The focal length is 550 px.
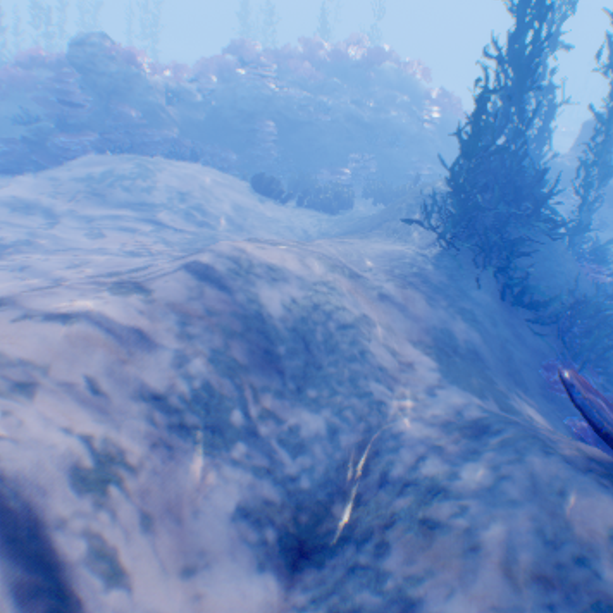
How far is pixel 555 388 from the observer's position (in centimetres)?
864

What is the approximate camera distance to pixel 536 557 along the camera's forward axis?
3.81 meters

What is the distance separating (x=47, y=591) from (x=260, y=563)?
1.46 m

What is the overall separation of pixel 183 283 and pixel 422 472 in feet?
8.91

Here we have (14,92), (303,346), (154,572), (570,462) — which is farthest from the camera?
(14,92)

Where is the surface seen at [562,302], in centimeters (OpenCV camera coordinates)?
(468, -11, 969)

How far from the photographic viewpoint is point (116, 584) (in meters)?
3.46

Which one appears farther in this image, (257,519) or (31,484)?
(257,519)

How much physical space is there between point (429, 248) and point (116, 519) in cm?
708

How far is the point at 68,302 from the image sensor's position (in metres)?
4.73

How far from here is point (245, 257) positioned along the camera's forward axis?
5.96m

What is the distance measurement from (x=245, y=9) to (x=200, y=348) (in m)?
35.4

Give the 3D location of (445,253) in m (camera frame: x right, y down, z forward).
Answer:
(2.40, -0.94, 9.21)

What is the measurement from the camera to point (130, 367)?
14.6 feet

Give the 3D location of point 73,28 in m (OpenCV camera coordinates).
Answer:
(-26.75, -32.44, 62.78)

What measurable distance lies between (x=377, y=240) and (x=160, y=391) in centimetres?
584

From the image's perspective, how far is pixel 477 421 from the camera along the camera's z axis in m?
5.19

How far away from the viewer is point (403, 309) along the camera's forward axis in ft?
23.2

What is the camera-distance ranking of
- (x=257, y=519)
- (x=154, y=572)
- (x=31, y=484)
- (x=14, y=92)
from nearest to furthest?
(x=31, y=484)
(x=154, y=572)
(x=257, y=519)
(x=14, y=92)

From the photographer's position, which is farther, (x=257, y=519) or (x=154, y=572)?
(x=257, y=519)

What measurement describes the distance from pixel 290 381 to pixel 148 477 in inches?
62.3

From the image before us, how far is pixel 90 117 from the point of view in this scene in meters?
15.3

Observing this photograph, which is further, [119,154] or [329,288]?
[119,154]
